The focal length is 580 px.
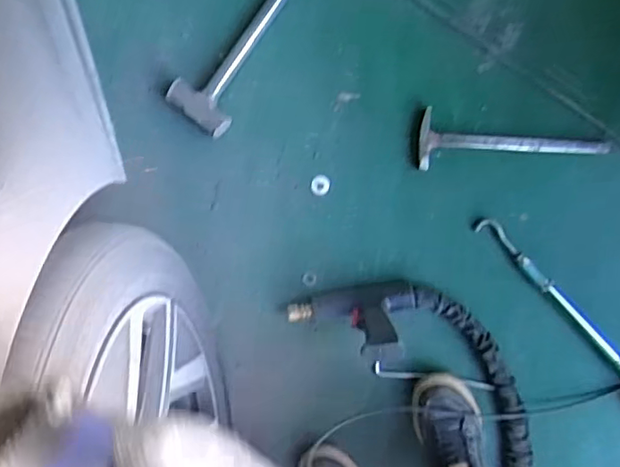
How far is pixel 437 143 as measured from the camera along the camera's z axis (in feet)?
3.030

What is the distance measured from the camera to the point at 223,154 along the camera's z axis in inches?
38.60

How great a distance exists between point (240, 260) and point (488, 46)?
1.749 ft

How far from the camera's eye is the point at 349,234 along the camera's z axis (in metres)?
0.988

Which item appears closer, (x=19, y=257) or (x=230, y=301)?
(x=19, y=257)

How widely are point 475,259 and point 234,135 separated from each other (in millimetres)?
451

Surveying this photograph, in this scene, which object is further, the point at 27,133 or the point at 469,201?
the point at 469,201

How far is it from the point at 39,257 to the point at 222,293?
570mm

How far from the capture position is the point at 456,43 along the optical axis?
0.928m

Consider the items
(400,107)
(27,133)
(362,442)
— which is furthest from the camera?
(362,442)

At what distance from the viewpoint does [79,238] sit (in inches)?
22.22

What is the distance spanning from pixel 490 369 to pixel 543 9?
57.5cm

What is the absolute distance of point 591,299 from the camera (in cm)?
122.7

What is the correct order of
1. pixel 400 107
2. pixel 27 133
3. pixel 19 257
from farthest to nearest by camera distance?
pixel 400 107 > pixel 27 133 > pixel 19 257

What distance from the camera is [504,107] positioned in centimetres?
90.0

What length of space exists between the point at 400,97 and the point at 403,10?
140 mm

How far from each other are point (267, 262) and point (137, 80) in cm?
37.3

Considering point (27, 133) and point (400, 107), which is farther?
point (400, 107)

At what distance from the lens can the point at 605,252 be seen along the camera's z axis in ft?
3.811

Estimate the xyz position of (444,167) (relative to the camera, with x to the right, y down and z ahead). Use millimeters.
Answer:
(219, -107, 943)

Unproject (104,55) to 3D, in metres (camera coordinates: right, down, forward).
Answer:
(-0.342, -0.296, 0.970)

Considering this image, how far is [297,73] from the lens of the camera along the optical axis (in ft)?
3.145

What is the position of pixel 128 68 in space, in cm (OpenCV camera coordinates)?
(-30.3, -27.5, 96.7)
